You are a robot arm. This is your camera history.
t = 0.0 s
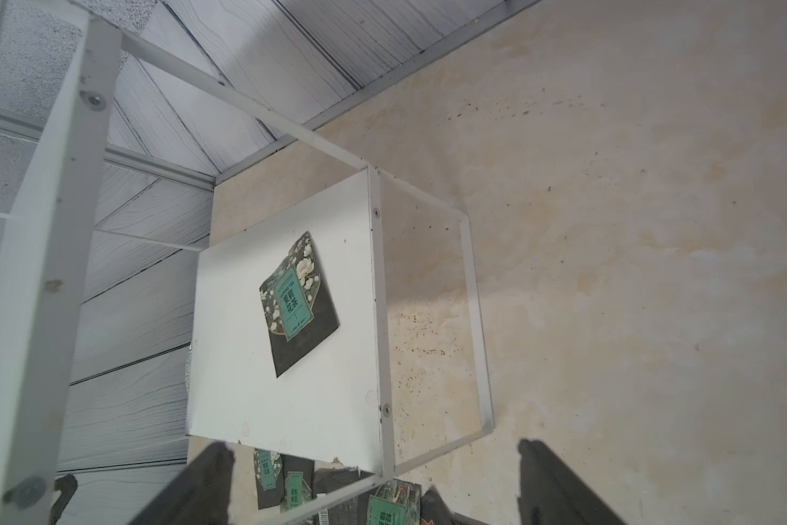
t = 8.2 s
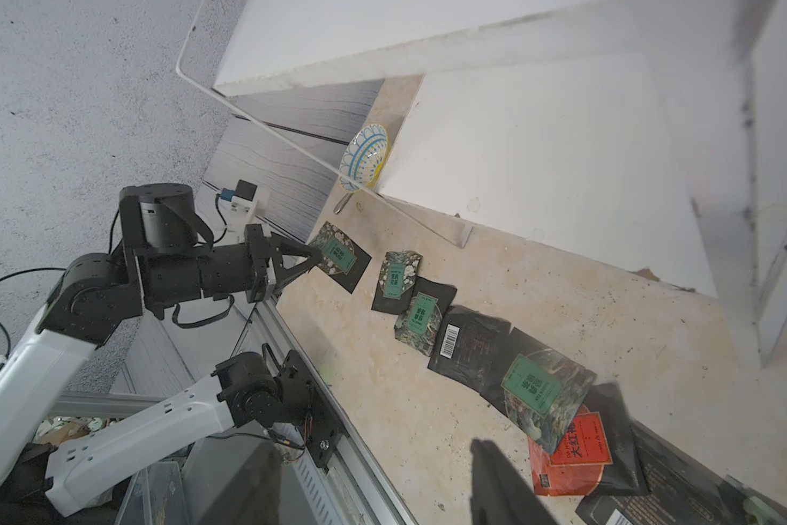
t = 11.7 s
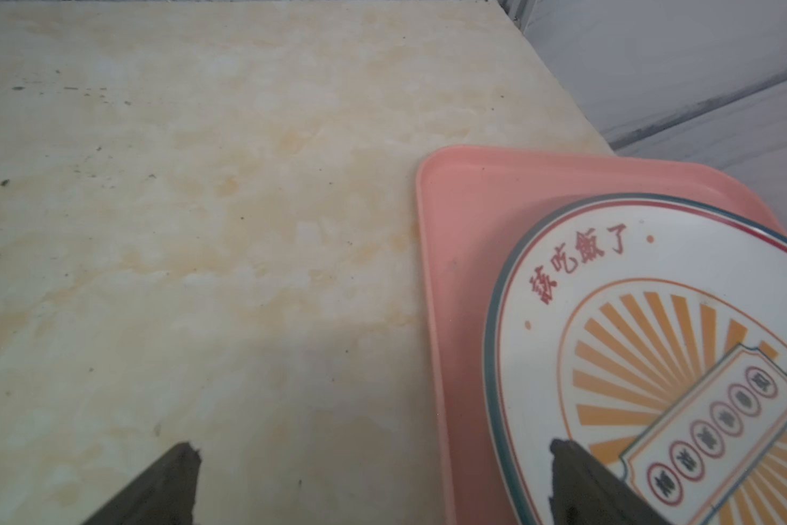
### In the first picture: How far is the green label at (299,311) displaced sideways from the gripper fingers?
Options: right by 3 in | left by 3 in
left by 3 in

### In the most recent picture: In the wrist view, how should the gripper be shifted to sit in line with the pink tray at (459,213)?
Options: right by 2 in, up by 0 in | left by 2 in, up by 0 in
right by 2 in, up by 0 in

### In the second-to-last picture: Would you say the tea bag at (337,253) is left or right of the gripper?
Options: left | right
left

